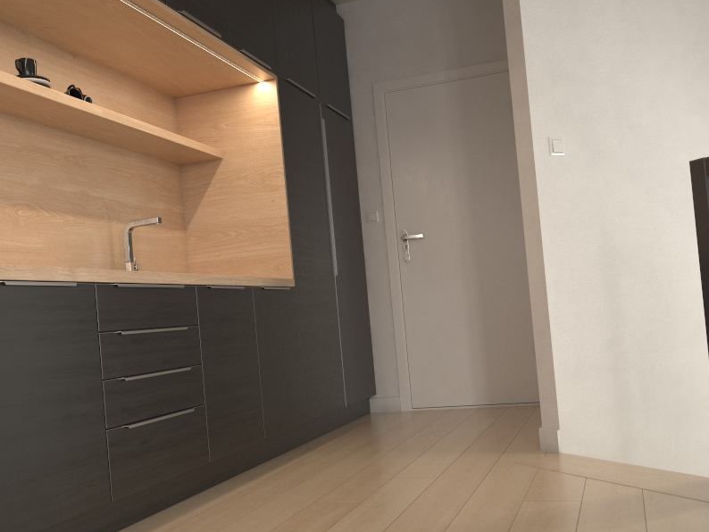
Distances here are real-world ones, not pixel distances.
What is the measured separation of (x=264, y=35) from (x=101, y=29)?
0.97 m

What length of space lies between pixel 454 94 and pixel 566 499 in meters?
3.15

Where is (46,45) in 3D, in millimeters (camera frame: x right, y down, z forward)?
(-1276, -915, 3324)

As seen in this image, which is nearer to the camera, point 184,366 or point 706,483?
point 706,483

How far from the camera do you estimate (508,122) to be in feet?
16.1

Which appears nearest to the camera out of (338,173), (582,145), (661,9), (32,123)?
(32,123)

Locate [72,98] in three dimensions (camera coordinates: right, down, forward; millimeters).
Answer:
(-1070, -635, 3036)

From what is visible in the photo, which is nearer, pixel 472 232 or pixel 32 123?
pixel 32 123

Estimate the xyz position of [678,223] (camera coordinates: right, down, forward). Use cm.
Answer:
(148, -19, 362)

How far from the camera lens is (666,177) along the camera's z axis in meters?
3.62

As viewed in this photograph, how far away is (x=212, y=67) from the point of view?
382cm

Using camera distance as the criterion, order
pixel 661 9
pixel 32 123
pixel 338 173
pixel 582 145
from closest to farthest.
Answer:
pixel 32 123 < pixel 582 145 < pixel 661 9 < pixel 338 173

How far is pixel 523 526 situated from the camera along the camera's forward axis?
220 cm

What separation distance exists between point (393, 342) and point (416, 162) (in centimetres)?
116

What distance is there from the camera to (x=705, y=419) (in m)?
3.59

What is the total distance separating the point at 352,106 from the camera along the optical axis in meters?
5.25

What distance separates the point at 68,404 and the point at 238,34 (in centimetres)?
206

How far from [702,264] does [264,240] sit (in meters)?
2.29

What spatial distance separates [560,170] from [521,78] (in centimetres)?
42

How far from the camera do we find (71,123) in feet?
10.7

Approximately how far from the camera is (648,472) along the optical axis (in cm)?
272

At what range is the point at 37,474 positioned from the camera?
7.10ft

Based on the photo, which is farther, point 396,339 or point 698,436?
point 396,339
